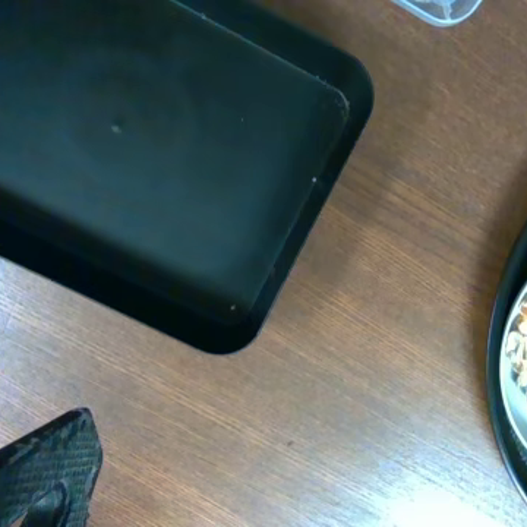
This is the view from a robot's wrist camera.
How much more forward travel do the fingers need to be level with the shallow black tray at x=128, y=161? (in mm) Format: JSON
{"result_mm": 229}
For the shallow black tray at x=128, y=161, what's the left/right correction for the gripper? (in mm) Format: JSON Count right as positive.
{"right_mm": -131}
